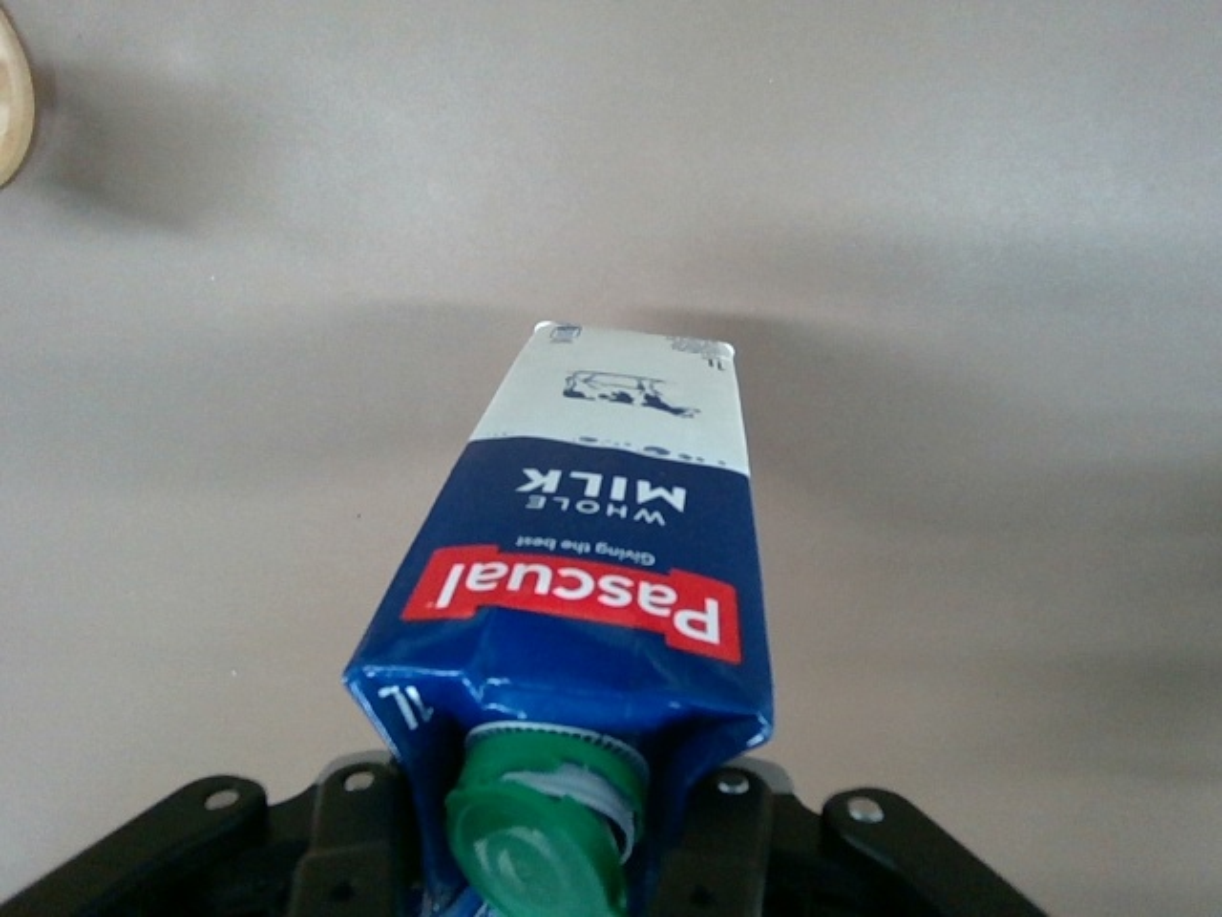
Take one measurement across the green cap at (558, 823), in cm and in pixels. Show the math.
Real size ≈ 2.9 cm
Endpoints: (448, 814), (640, 830)
Size in the image = √((640 - 448)² + (830 - 814)²) = 193 px
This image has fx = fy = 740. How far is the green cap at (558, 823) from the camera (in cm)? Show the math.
Depth = focal length × real size / size in the image = 740 × 2.9 / 193 = 11.1 cm
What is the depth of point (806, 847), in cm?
10.8
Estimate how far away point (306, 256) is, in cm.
41.8
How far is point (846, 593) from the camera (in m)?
0.487
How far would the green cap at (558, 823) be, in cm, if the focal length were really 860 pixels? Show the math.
Depth = focal length × real size / size in the image = 860 × 2.9 / 193 = 12.9 cm
